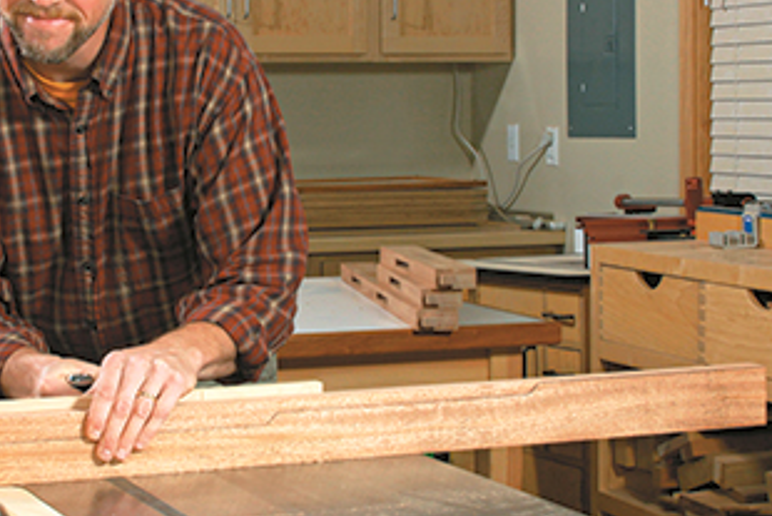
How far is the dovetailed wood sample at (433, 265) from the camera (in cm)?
245.7
